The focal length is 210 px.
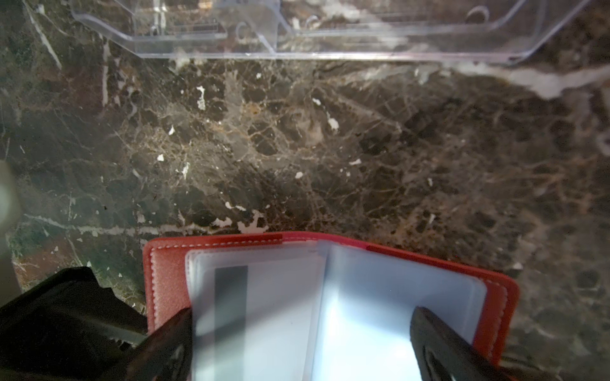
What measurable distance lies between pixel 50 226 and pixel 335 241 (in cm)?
28.9

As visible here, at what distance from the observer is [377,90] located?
0.092m

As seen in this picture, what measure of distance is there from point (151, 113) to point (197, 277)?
0.372ft

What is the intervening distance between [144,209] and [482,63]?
0.682 ft

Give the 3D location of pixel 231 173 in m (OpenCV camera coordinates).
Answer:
(-0.041, -0.012, 0.125)

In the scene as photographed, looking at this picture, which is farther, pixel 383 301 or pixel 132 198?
pixel 132 198

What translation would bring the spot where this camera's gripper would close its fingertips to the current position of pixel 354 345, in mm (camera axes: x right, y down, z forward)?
(24, 15, 5)

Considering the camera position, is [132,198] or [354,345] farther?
[132,198]

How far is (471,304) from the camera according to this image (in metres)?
0.085

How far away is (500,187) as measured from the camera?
8.3 centimetres

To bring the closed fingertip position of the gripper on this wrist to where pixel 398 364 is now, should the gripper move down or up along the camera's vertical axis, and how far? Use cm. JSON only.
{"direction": "down", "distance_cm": 2.1}

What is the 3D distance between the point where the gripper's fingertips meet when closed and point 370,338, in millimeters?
33

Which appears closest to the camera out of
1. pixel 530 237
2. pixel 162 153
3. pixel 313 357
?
pixel 530 237

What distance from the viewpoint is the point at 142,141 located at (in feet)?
0.484

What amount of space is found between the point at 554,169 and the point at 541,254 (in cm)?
3.0

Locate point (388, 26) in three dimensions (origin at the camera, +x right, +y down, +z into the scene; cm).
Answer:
(3.5, -6.4, 8.7)

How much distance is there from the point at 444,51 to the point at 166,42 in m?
0.146

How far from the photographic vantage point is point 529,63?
7.4 centimetres

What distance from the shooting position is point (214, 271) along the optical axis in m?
0.087

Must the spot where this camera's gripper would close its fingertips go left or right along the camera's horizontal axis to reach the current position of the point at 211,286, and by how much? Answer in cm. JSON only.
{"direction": "left", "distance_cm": 3.8}

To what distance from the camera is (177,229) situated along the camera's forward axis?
5.87 inches

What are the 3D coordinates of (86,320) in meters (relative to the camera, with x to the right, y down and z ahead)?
(-0.108, 0.058, 0.107)

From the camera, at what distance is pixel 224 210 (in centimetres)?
13.1

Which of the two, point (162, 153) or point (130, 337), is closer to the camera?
point (130, 337)

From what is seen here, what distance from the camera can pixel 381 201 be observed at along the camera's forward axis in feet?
0.324

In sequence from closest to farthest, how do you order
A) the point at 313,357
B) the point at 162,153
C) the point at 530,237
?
the point at 530,237 → the point at 313,357 → the point at 162,153

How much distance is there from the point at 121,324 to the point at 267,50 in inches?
5.80
